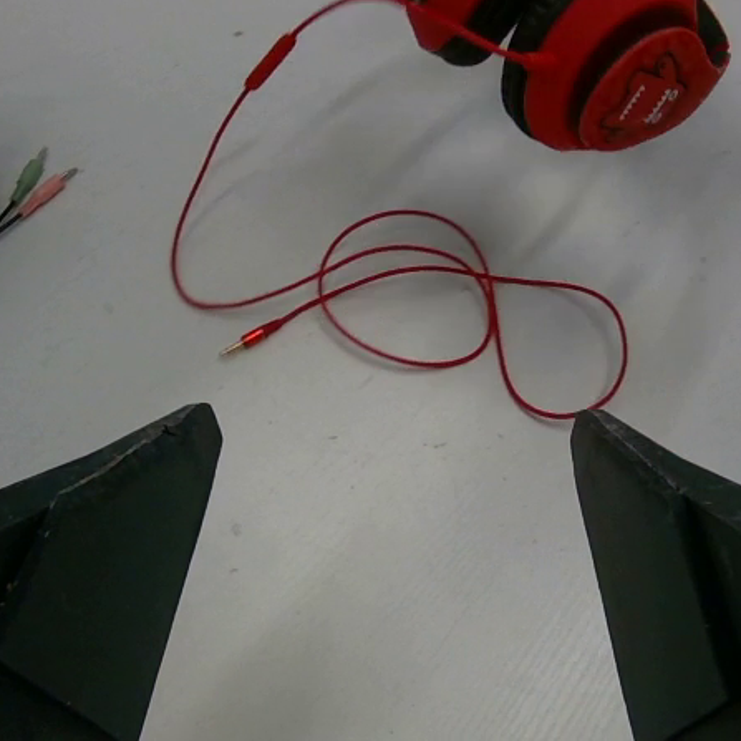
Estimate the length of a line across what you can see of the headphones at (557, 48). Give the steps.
Physical size ≈ 13.9 cm
Edges: (425, 48), (728, 48)
Apparent size = 728 - 425 = 303 px
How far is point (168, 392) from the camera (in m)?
0.350
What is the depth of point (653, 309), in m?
0.402
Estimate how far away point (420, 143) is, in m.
0.454
